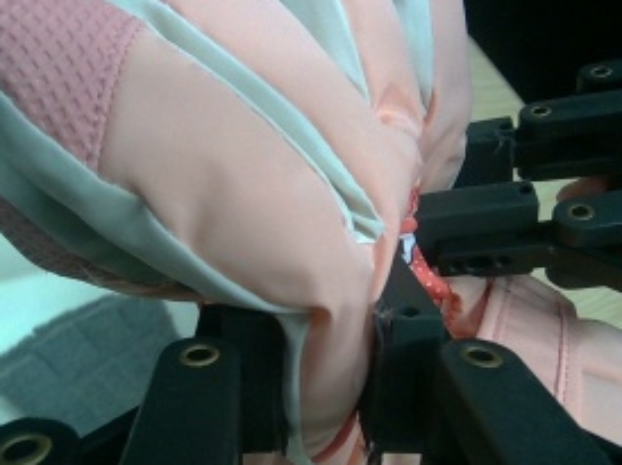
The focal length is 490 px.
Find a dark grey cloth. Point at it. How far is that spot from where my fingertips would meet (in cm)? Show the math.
Where the fingertips would meet: at (310, 291), depth ≈ 11.2 cm
Dark grey cloth: at (80, 357), depth ≈ 26.9 cm
Ahead = object depth − fingertip depth = 26.9 − 11.2 = 15.7 cm
Right of the fingertips ≈ -11.1 cm
Down from the fingertips ≈ 4.5 cm
Total distance = √(ahead² + right² + down²) = √(15.7² + (-11.1)² + 4.5²) = 19.7 cm
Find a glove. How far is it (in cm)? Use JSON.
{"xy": [239, 182], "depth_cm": 7.3}
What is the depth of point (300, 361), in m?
0.085
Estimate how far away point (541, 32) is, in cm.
67.6
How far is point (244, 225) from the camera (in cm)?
7.4
